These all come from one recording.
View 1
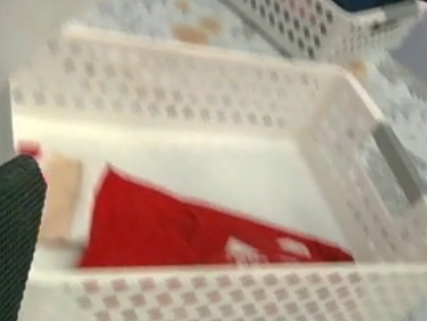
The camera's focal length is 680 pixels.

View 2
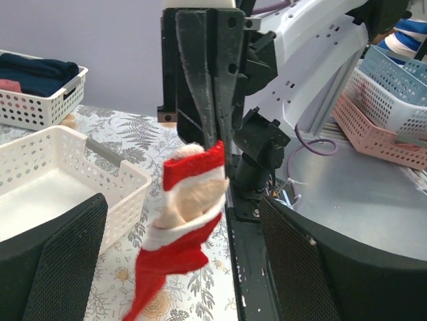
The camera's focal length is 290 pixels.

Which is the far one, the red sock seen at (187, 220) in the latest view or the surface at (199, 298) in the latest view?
the surface at (199, 298) in the latest view

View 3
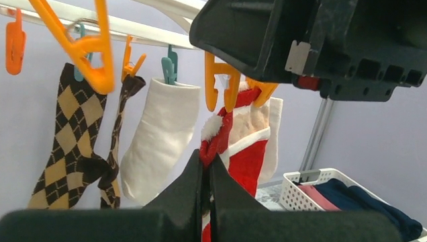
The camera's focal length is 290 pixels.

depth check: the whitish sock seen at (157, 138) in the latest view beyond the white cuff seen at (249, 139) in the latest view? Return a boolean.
true

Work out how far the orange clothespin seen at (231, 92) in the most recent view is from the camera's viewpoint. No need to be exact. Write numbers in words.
sixteen centimetres

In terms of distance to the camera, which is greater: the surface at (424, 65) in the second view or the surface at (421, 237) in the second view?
the surface at (424, 65) in the second view

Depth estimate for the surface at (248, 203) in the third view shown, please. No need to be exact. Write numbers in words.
eight centimetres

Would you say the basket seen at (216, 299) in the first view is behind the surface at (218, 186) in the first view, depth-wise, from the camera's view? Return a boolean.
false

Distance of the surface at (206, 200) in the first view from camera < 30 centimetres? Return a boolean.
false

